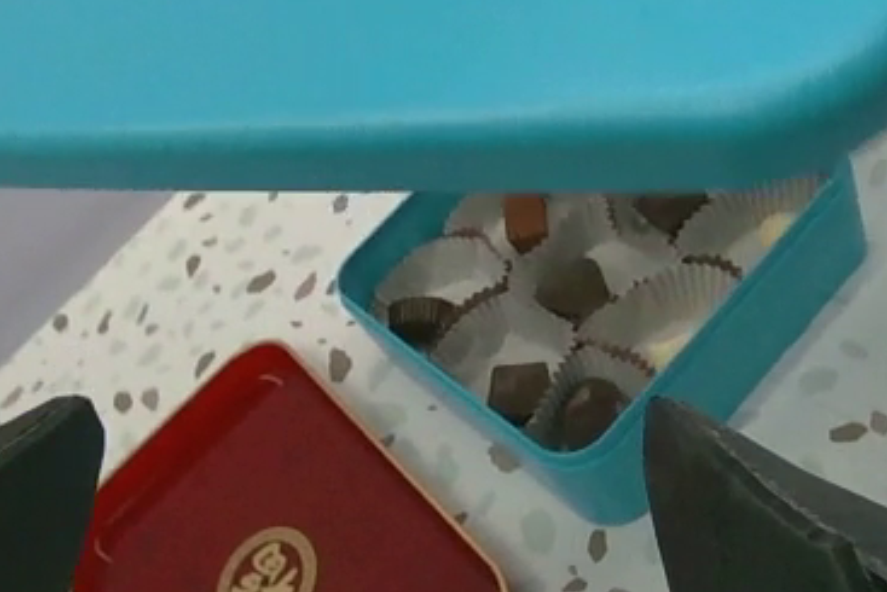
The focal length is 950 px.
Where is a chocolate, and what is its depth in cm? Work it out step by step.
Location: (574, 291)
Edge pixels: (549, 308), (601, 268)
Apparent size = √((601 - 549)² + (308 - 268)²) = 66 px
True size ≈ 3.1 cm
Distance = focal length · true size / apparent size = 950 · 3.1 / 66 = 44.6 cm
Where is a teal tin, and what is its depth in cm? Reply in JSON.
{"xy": [815, 257], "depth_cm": 38.5}
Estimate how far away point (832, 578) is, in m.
0.08
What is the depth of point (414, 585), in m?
0.41
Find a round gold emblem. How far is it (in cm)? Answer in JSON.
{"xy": [267, 581], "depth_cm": 44.8}
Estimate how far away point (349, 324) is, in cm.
53.3
